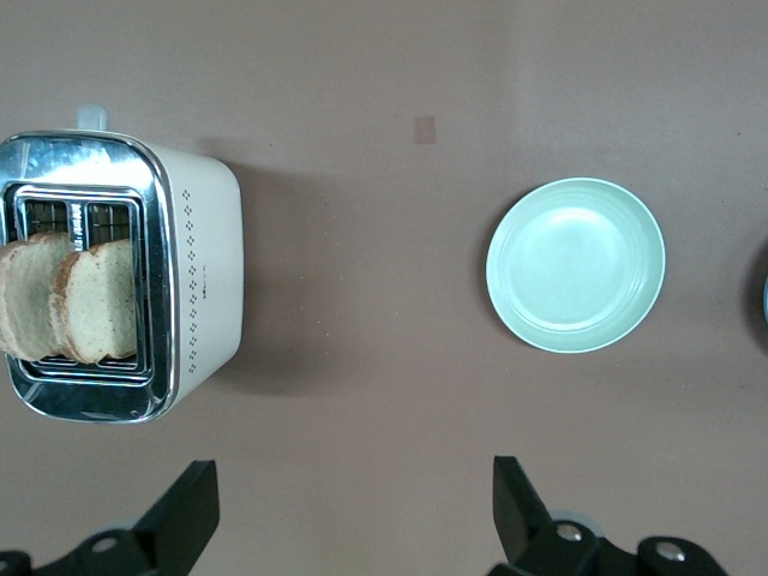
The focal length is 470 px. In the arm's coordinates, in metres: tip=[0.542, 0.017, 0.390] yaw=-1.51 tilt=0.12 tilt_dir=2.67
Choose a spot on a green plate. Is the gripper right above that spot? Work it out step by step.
Green plate: pixel (577, 263)
Spot straight below the gripper: (398, 282)
Gap right in the picture ≈ 0.208 m
Gap up in the picture ≈ 0.020 m
Picture right, in the arm's axes = (cos(yaw), sin(yaw)) = (cos(-1.51), sin(-1.51)) = (0.061, -0.998)
Picture up, in the arm's axes = (-sin(yaw), cos(yaw)) = (0.998, 0.061)
Move = gap right × picture right + gap up × picture up = 0.208 × (0.061, -0.998) + 0.020 × (0.998, 0.061) = (0.033, -0.206) m
Target = tip + move = (0.542, 0.017) + (0.033, -0.206) = (0.575, -0.189) m
Distance to move = √(0.033² + (-0.206)²) = 0.209 m
Lined up (within 0.02 m)? 0.209 ≥ 0.02, so no
